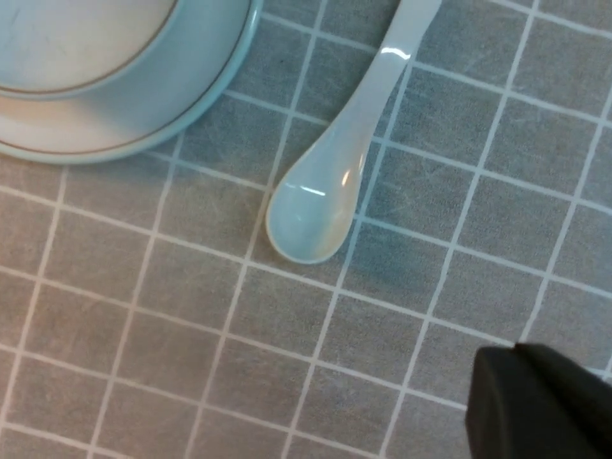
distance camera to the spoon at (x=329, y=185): 274 mm
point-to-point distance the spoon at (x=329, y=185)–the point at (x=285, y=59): 67 mm
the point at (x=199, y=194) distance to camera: 289 mm
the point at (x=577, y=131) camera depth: 292 mm
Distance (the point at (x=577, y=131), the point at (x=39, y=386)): 300 mm
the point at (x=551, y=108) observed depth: 291 mm
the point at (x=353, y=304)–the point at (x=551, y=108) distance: 139 mm
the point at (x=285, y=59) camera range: 285 mm
